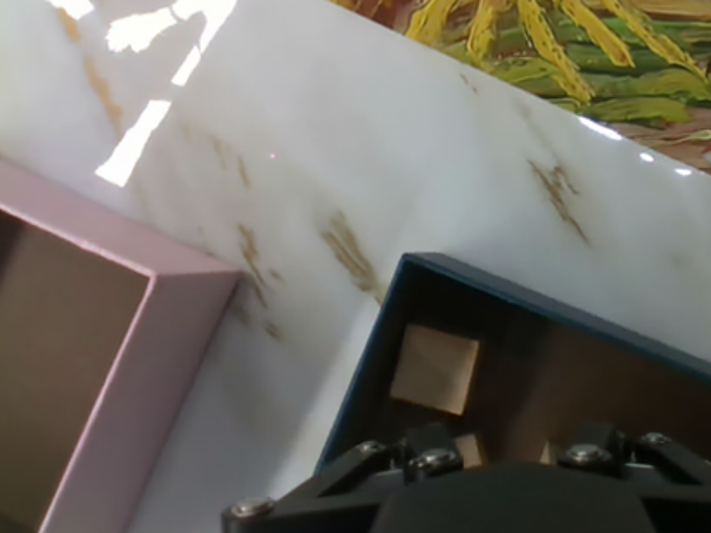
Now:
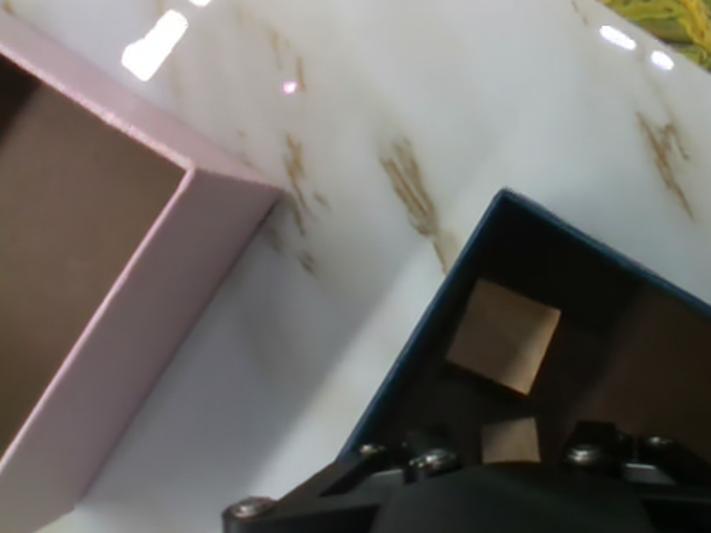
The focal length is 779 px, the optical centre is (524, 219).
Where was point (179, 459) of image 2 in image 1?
[190, 509]
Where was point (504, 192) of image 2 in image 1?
[406, 256]
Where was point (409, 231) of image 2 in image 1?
[353, 289]
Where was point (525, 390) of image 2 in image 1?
[459, 411]
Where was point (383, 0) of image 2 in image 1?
[302, 99]
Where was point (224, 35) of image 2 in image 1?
[174, 148]
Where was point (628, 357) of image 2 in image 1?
[550, 368]
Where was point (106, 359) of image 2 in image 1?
[111, 437]
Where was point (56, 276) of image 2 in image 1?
[66, 371]
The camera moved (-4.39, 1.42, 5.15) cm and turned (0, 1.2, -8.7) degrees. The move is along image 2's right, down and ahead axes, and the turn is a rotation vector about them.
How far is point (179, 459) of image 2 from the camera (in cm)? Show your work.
Same point in image 1: (190, 509)
Lens distortion: small
Without the rotation = (190, 509) rotated by (0, -1.2, 8.7) degrees = (130, 456)
Disparity in x = 130 − 179 = -49 px
Pixels from centre = 130 − 524 = -394 px
Depth = (focal length × move right − pixels from centre × move ahead) / disparity = (779 × (-4.39) − (-394) × 5.15) / (-49) = (-3419.81 − (-2029.1)) / (-49) = -1390.71 / (-49) = 28.4 cm
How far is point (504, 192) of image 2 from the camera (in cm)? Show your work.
Same point in image 1: (406, 256)
Lens distortion: small
Without the rotation = (406, 256) rotated by (0, -1.2, 8.7) degrees = (385, 237)
Disparity in x = 385 − 504 = -119 px
Pixels from centre = 385 − 524 = -139 px
Depth = (focal length × move right − pixels from centre × move ahead) / disparity = (779 × (-4.39) − (-139) × 5.15) / (-119) = (-3419.81 − (-715.85)) / (-119) = -2703.96 / (-119) = 22.7 cm
